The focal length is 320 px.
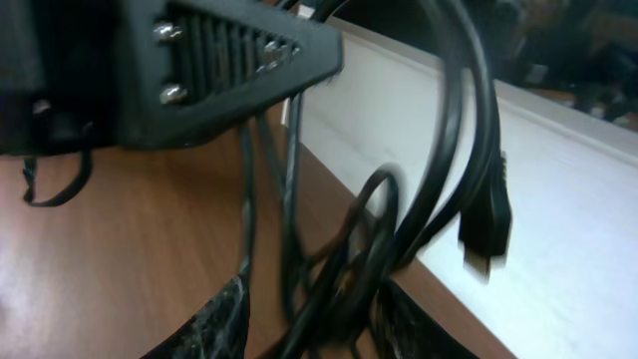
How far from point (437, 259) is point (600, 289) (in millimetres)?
271

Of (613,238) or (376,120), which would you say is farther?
(376,120)

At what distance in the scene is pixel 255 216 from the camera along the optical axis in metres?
0.734

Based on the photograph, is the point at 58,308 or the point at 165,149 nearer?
the point at 165,149

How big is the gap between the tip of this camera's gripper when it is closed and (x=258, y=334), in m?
0.470

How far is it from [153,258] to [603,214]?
705 millimetres

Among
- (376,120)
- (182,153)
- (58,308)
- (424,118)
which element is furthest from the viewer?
(182,153)

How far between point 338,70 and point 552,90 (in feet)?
1.836

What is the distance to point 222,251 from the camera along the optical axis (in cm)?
63.0

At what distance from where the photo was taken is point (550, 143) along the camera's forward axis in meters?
0.475

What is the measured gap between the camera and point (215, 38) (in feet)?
0.376

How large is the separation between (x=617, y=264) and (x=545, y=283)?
0.100 meters

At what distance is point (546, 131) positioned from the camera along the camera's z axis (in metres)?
0.477

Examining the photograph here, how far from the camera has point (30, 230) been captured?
579 mm

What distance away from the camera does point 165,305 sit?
1.686ft

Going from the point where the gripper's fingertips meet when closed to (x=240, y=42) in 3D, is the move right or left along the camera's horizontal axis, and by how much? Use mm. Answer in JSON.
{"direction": "left", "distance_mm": 27}

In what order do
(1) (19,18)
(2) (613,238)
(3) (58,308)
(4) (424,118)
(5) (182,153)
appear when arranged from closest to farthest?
1. (1) (19,18)
2. (2) (613,238)
3. (3) (58,308)
4. (4) (424,118)
5. (5) (182,153)

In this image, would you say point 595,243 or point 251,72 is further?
point 595,243

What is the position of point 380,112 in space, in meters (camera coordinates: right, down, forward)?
(0.150, -0.155, 0.761)

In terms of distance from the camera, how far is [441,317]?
0.599 meters

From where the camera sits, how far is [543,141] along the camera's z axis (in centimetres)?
48.2

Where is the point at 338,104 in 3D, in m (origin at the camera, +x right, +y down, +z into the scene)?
(0.060, -0.203, 0.892)

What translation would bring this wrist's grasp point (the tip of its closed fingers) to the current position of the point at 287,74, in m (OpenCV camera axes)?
(-0.010, -0.073, 0.023)

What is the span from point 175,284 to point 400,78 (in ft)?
1.952

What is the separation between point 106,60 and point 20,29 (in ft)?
0.077

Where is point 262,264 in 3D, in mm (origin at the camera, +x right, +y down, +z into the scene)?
(-104, 167, 624)

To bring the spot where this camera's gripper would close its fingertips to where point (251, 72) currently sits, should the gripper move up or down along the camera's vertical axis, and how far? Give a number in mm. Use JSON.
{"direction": "up", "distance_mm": 73}
